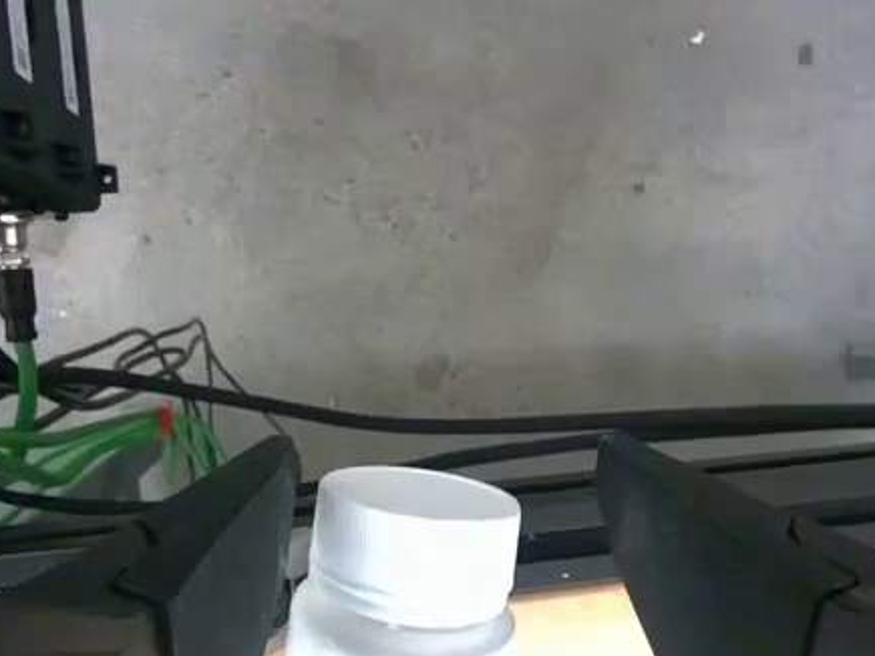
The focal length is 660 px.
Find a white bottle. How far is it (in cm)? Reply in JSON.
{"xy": [397, 652], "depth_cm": 10.9}
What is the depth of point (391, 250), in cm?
100.4
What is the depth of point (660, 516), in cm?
8.5
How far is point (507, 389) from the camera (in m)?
1.03
